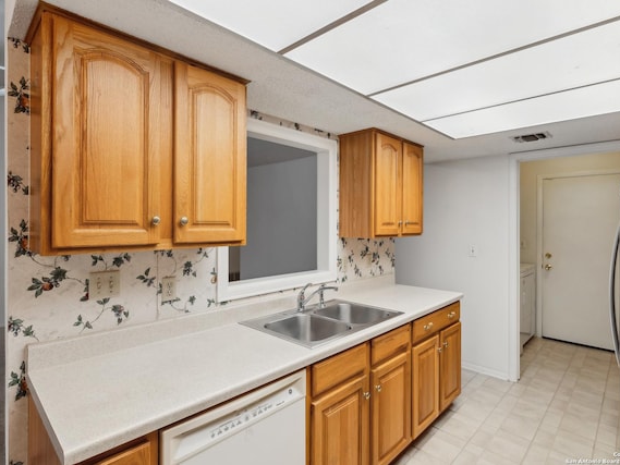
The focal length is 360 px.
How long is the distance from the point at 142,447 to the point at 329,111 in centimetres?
180

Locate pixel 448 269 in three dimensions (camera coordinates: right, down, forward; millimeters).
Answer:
(1402, 375, 3593)

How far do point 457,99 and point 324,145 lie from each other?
97cm

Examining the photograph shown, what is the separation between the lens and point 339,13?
1154 mm

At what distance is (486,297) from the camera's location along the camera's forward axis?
3349 millimetres

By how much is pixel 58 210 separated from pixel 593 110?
2663 millimetres

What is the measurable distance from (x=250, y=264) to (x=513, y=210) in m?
3.66

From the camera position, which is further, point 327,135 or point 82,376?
point 327,135

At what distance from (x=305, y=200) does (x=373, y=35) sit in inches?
131

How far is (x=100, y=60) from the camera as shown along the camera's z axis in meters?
1.21

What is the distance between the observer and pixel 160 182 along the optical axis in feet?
4.42

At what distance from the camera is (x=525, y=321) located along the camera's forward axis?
3943mm

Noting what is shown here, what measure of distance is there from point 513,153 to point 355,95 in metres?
2.06

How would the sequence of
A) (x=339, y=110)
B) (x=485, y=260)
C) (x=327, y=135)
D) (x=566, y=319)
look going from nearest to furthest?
(x=339, y=110), (x=327, y=135), (x=485, y=260), (x=566, y=319)

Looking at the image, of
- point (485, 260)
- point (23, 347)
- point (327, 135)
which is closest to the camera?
point (23, 347)

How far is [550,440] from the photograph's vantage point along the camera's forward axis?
7.53 ft

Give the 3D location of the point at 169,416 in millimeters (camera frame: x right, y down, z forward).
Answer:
(-413, 542, 1045)

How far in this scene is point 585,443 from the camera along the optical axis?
225cm

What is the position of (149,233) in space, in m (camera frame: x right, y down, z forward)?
(-0.60, 0.00, 1.32)

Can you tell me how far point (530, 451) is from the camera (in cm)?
219

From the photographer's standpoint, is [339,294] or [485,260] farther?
[485,260]

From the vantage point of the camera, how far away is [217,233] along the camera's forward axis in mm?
1534

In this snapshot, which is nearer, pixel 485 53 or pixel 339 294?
pixel 485 53
